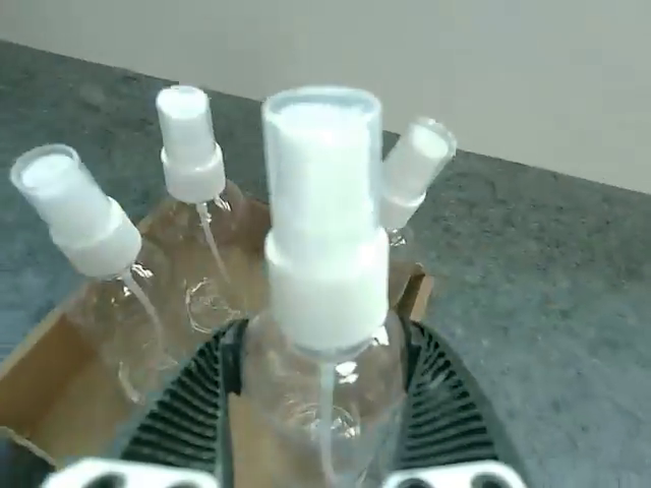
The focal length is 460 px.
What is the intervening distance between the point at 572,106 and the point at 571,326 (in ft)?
0.507

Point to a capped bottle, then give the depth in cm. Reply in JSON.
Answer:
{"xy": [323, 255], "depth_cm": 7.5}

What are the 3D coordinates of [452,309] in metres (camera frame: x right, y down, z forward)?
(0.070, 0.040, 0.282)

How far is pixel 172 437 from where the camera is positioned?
8.2cm

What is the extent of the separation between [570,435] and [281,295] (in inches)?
8.92

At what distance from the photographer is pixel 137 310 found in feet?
0.550

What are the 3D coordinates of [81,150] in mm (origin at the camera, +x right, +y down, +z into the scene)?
(-181, -66, 327)

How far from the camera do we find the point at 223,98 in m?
0.382

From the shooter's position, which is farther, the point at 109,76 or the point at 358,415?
the point at 109,76

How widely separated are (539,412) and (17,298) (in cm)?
29.0

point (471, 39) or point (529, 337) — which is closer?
point (529, 337)

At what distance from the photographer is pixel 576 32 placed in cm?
28.6

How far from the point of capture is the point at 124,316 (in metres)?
0.167

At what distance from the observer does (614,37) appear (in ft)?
0.925

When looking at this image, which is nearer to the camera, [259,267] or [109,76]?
[259,267]

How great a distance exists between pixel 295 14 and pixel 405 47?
80 mm

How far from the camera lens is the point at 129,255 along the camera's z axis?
0.503 ft

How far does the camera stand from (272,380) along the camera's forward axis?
4.17 inches
